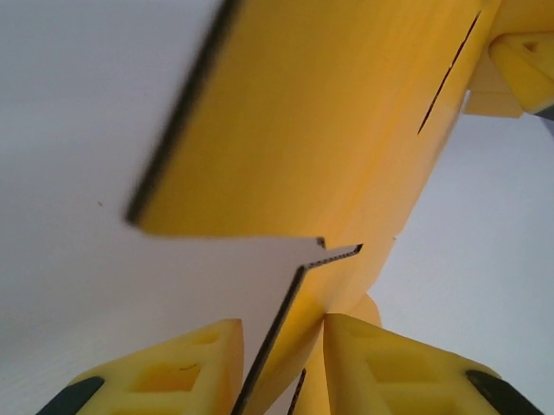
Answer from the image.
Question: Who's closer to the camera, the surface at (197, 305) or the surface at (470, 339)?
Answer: the surface at (197, 305)

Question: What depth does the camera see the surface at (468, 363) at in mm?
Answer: 67 mm

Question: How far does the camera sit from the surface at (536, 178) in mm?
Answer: 530 mm

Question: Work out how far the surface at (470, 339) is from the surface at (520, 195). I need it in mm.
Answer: 246 mm

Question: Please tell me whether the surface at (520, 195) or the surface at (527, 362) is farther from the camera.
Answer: the surface at (520, 195)

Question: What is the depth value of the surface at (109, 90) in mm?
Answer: 245 mm

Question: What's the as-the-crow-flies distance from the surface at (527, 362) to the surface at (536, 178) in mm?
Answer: 283 mm

